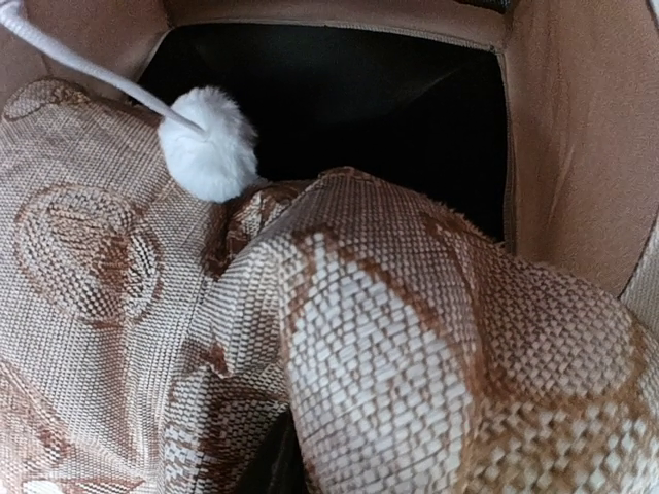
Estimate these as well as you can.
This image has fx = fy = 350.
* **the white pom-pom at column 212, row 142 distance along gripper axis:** 5.3 cm
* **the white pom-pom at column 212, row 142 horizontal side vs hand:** left
